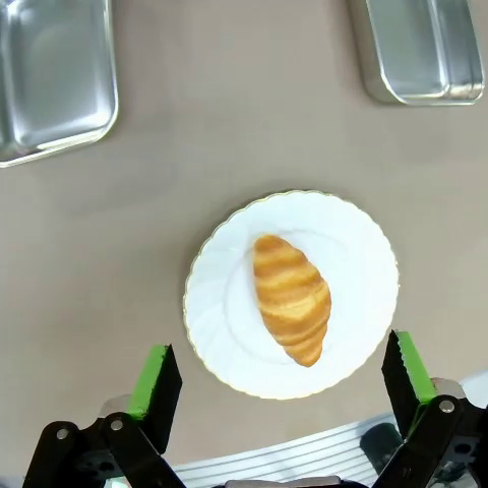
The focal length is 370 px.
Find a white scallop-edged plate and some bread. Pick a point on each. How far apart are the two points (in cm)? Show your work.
White scallop-edged plate: at (339, 238), depth ≈ 35.3 cm
Bread: at (294, 295), depth ≈ 32.5 cm
Gap across the image ≈ 7.0 cm
Depth gap = 35.3 - 32.5 = 2.8 cm
Distance = √(gap across the image² + depth gap²) = √(7.0² + 2.8²) = 7.5 cm
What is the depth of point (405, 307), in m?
0.40
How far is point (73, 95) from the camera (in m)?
0.28
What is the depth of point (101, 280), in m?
0.33
